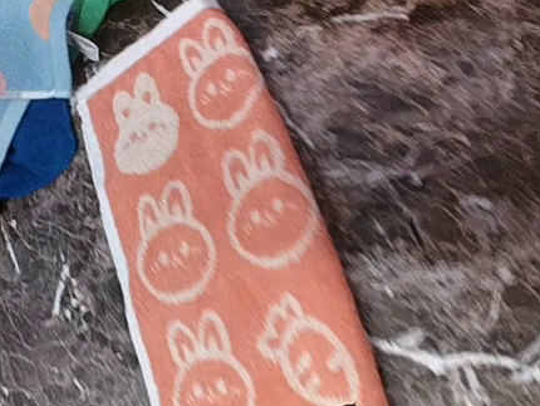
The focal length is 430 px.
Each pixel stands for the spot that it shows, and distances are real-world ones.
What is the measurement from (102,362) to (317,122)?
0.195 meters

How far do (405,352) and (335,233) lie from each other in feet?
0.215

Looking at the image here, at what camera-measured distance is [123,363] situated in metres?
0.239

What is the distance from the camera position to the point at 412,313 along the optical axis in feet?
0.609

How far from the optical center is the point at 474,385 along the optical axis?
0.169 m

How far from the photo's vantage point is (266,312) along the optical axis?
203 mm

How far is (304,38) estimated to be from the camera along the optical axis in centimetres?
23.0

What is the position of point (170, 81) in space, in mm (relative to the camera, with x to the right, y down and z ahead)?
(-60, -75, 251)

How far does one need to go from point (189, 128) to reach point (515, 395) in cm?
21.9

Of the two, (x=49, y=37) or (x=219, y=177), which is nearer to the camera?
(x=219, y=177)

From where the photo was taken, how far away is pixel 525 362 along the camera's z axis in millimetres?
162

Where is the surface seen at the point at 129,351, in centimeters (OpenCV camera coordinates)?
(-8.3, 9.0, 23.9)

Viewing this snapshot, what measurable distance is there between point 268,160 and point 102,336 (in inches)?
6.00

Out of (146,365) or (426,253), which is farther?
(146,365)

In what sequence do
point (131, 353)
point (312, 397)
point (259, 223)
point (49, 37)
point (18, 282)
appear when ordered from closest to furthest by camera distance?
point (312, 397), point (259, 223), point (131, 353), point (49, 37), point (18, 282)

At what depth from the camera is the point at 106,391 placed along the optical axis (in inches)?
9.48

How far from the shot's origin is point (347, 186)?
8.18 inches

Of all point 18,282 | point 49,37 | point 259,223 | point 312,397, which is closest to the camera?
point 312,397

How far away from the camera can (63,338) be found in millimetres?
262

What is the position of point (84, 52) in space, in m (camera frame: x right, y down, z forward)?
(-0.136, -0.114, 0.287)

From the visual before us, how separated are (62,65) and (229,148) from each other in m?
0.153

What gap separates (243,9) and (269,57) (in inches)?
1.67
